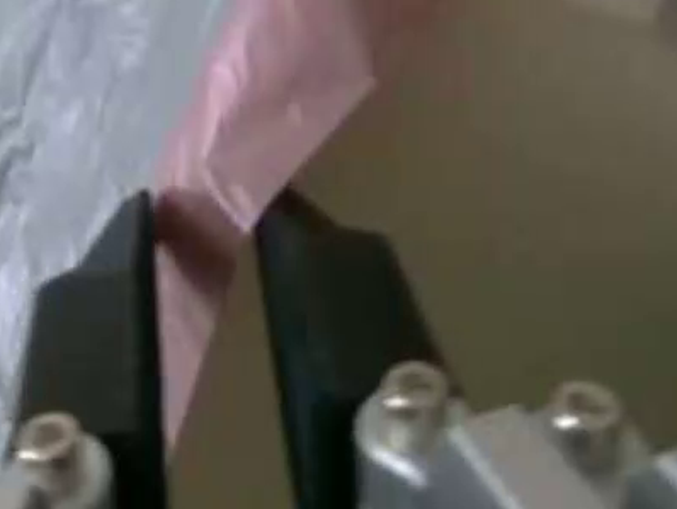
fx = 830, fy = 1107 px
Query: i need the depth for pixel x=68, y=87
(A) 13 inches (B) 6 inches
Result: B
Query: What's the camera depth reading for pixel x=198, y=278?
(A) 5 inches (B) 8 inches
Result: A
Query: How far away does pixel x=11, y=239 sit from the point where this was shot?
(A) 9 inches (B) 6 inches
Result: B
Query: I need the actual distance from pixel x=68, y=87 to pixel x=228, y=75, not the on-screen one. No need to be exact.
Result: 2 inches
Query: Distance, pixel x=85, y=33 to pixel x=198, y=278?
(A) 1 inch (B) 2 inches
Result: B
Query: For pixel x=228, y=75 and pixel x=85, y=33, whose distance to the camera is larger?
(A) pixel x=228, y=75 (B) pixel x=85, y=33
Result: B
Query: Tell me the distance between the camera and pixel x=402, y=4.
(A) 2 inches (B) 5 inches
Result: B
